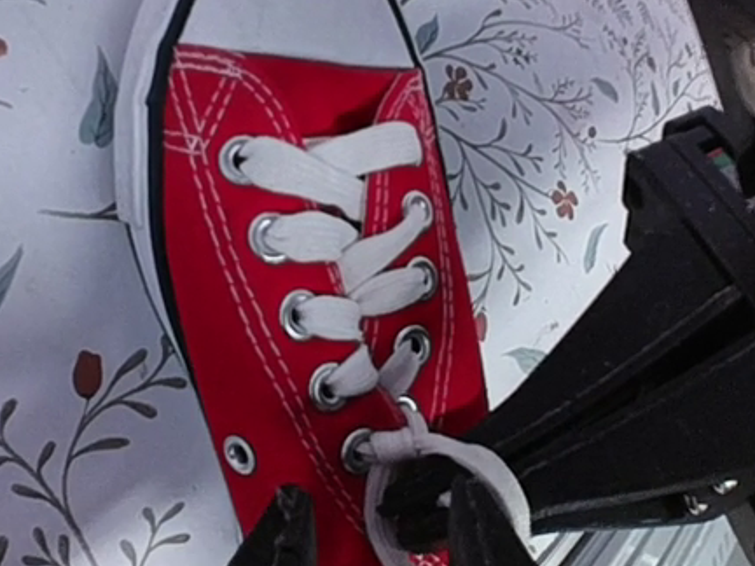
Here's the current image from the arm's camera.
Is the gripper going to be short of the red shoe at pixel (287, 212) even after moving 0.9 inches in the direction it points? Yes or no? yes
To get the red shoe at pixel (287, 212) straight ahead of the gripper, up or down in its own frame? Move the gripper up.
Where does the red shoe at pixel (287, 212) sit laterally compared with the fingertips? Just about 1.9 centimetres left.
